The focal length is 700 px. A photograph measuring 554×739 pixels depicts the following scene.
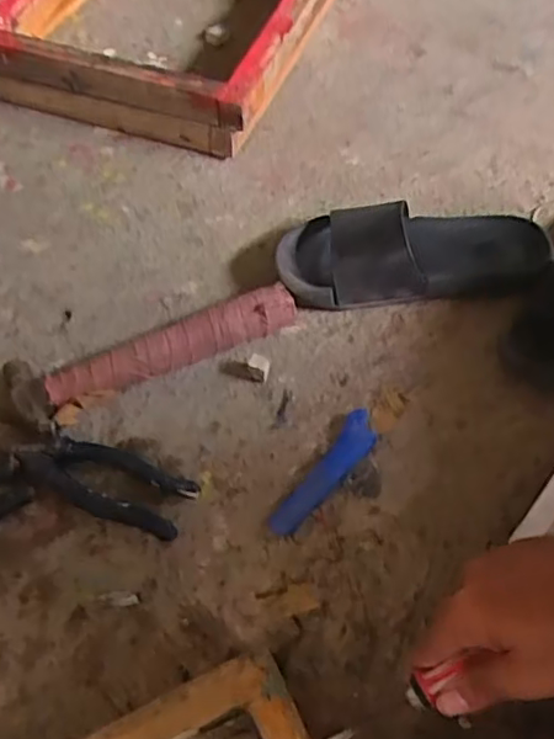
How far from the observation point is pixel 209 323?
2.083ft

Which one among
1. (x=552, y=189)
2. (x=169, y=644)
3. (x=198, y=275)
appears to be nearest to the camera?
(x=169, y=644)

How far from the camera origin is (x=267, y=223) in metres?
0.754

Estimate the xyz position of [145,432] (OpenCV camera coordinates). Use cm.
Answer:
(-11.2, 5.5, 60.3)

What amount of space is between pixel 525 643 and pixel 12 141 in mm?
722

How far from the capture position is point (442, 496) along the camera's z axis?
0.571m

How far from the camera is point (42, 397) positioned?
1.927 feet

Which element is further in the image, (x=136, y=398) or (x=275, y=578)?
(x=136, y=398)

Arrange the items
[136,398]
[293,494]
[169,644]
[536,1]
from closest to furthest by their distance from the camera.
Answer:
[169,644] → [293,494] → [136,398] → [536,1]

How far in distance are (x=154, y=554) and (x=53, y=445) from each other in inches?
5.03

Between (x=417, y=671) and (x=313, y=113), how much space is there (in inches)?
26.20

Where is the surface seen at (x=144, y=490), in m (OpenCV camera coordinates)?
(-0.106, 0.098, 0.564)

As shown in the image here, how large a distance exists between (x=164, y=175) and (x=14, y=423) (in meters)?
0.330

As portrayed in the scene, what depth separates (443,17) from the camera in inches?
38.73

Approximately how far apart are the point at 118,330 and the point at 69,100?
12.01 inches

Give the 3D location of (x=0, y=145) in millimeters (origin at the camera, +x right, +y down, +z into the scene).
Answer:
(-301, -243, 790)

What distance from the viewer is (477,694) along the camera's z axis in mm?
389

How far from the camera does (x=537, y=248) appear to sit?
0.681 meters

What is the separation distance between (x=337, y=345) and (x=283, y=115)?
13.35 inches

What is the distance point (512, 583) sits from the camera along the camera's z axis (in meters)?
0.375

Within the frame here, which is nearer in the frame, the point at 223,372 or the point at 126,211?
the point at 223,372

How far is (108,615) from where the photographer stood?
1.669ft

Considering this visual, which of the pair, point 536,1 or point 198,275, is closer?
point 198,275
